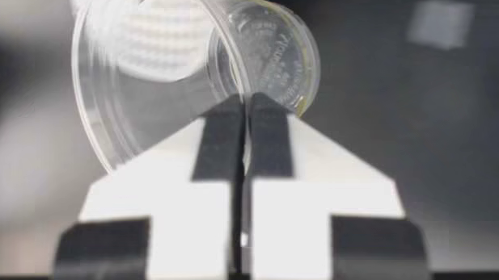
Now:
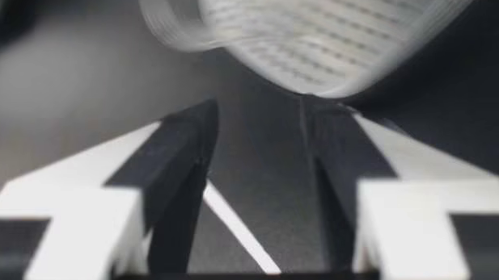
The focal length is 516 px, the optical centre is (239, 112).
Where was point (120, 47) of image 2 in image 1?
[61, 101]
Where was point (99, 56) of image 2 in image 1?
[50, 117]
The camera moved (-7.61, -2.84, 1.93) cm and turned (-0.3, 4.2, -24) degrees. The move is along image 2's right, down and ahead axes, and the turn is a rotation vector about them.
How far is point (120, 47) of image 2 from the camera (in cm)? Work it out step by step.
In image 1: (61, 101)
Lens distortion: small
Corrected for the turn = (61, 101) rotated by (0.3, -4.2, 24) degrees = (40, 17)
Disparity in x = 40 - 120 = -80 px
Pixels from centre = 40 - 239 = -199 px
Depth = (focal length * move right - pixels from centre * move ahead) / disparity = (516 * (-7.61) - (-199) * 1.93) / (-80) = (-3926.76 - (-384.07)) / (-80) = -3542.69 / (-80) = 44.3 cm
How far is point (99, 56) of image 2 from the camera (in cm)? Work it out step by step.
In image 1: (50, 117)
Lens distortion: small
Corrected for the turn = (50, 117) rotated by (0.3, -4.2, 24) degrees = (22, 27)
Disparity in x = 22 - 99 = -77 px
Pixels from centre = 22 - 239 = -217 px
Depth = (focal length * move right - pixels from centre * move ahead) / disparity = (516 * (-7.61) - (-217) * 1.93) / (-77) = (-3926.76 - (-418.81)) / (-77) = -3507.95 / (-77) = 45.6 cm
